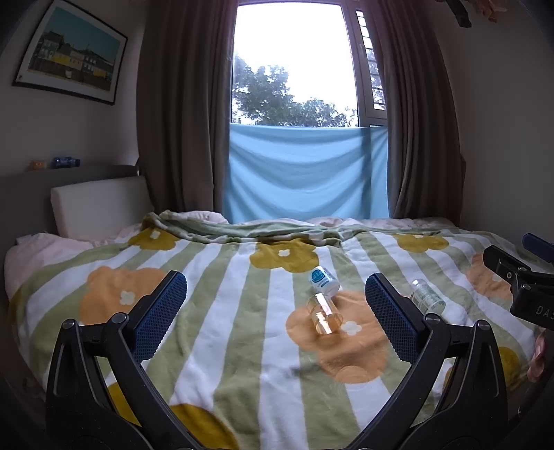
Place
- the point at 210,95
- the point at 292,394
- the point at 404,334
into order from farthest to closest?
the point at 210,95, the point at 292,394, the point at 404,334

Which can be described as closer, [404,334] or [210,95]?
[404,334]

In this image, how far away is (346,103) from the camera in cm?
125.8

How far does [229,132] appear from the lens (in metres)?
1.261

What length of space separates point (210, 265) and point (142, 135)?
38.54 inches

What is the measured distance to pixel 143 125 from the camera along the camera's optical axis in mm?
1053

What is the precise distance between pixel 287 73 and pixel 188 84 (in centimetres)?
65.0

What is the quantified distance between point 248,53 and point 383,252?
4.790ft

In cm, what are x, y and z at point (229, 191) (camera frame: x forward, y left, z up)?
(133.3, 30.4, 13.3)

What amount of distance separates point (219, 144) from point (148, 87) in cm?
64.7

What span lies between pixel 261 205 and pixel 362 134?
820 mm

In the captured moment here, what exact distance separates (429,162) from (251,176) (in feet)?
3.789

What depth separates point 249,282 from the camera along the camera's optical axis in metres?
0.591

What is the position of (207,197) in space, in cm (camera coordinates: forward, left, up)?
(115.3, 38.8, 8.2)

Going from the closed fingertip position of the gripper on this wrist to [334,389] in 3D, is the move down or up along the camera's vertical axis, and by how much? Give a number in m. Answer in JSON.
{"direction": "down", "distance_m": 0.251}

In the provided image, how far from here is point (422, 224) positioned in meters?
1.024

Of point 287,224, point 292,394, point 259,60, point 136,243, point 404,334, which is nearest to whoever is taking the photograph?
point 404,334

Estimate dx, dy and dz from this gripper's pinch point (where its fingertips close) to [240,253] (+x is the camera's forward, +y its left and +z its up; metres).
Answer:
(0.627, 0.130, -0.115)

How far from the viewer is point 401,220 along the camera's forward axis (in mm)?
1103

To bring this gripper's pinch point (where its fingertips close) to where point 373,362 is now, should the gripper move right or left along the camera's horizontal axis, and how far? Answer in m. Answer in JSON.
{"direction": "right", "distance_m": 0.176}

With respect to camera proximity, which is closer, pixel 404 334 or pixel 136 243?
pixel 404 334

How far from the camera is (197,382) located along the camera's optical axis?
248 mm

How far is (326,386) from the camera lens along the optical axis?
0.255 meters

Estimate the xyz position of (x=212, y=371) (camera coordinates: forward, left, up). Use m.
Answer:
(0.286, 0.114, -0.279)

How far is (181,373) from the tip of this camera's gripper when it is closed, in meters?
0.316

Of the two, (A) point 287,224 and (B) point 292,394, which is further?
(A) point 287,224

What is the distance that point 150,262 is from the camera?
0.581 m
